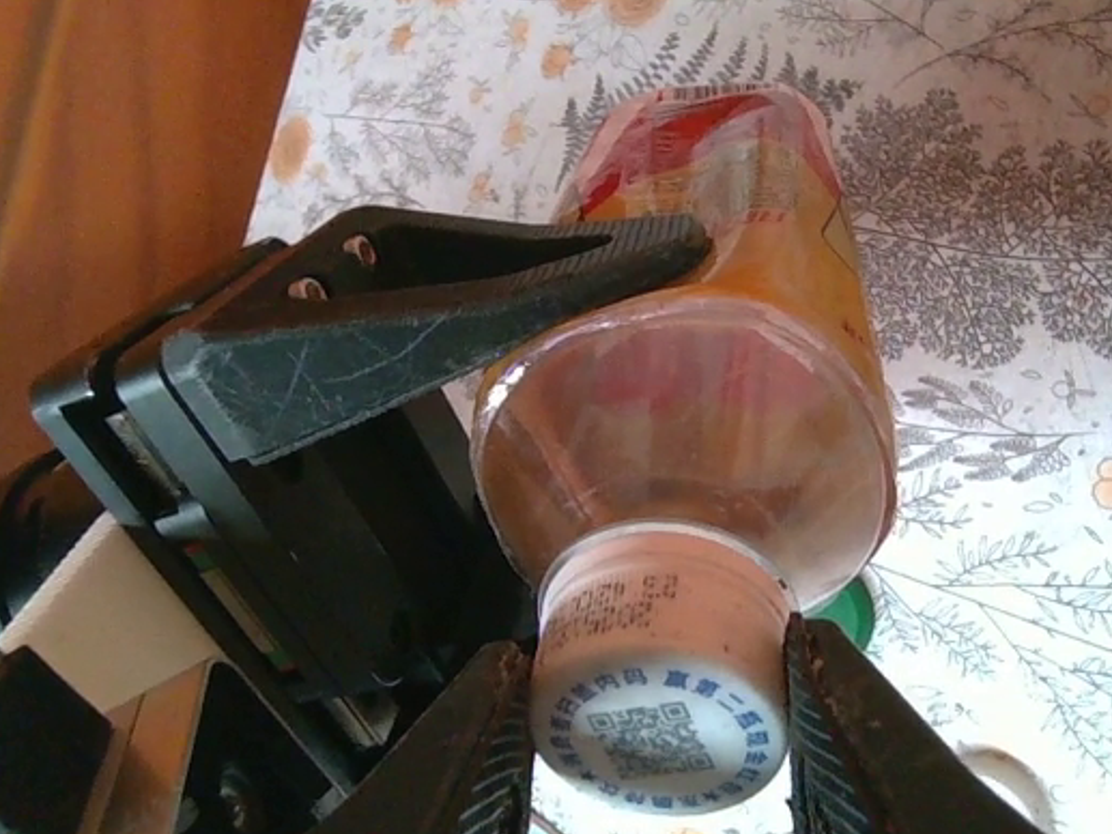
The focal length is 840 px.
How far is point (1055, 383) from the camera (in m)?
0.279
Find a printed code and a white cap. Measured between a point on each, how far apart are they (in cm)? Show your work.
Printed code: pixel (650, 740), depth ≈ 9.1 cm
White cap: pixel (661, 684), depth ≈ 8.6 cm
Offset across the image ≈ 0.8 cm
Depth offset = 9.1 - 8.6 = 0.5 cm
Distance = sqrt(offset across the image^2 + depth offset^2) = sqrt(0.8^2 + 0.5^2) = 0.9 cm
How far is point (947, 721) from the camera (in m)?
0.286
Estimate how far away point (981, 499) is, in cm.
28.8
